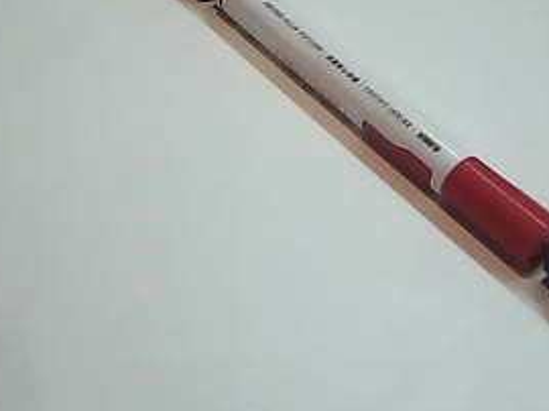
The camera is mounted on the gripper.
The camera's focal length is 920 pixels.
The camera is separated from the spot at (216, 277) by 9.4 in.
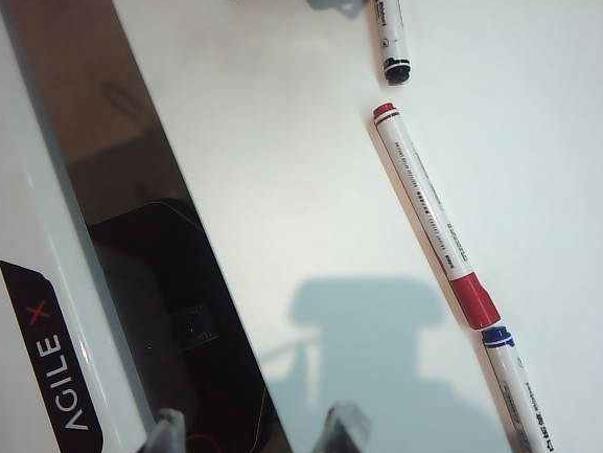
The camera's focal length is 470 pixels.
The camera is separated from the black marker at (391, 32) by 11.9 in.
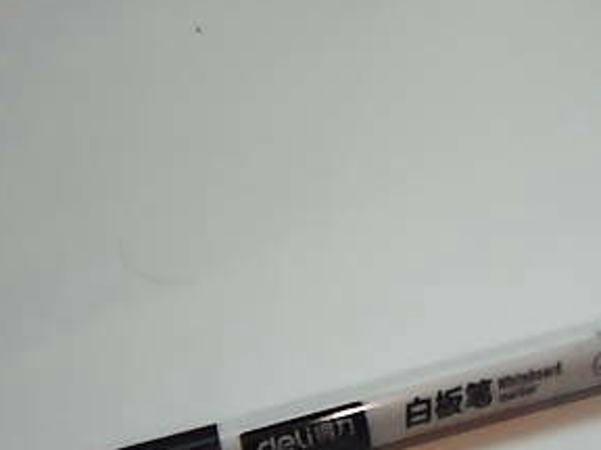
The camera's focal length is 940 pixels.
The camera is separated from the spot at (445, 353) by 9.3 in.
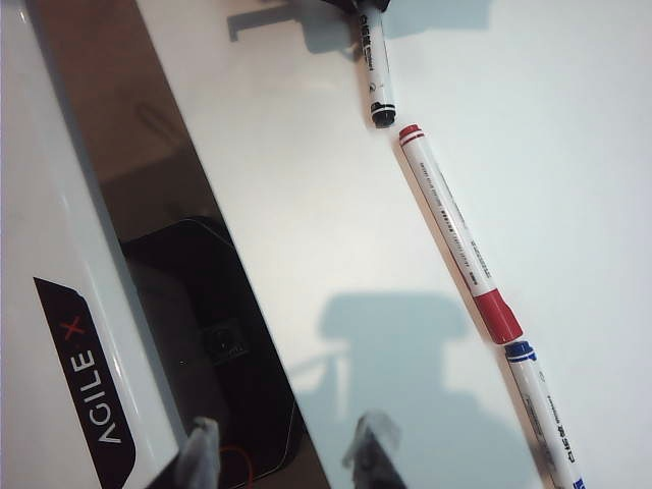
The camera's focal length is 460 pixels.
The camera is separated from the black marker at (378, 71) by 11.7 in.
